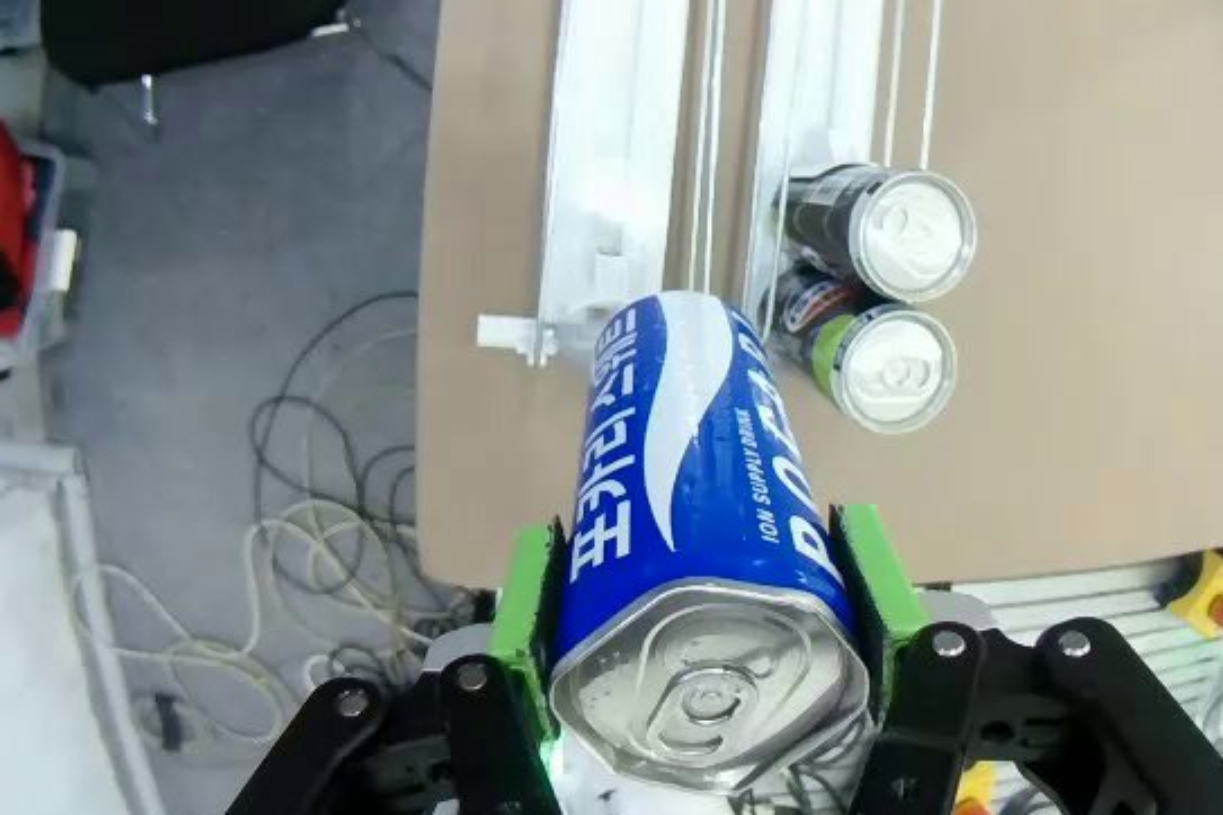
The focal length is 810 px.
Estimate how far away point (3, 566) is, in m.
1.07
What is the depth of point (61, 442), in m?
1.26
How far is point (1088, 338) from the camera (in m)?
0.52
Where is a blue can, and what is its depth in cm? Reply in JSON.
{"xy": [701, 471], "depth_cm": 13.4}
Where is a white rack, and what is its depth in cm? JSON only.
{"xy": [622, 19], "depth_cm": 42.8}
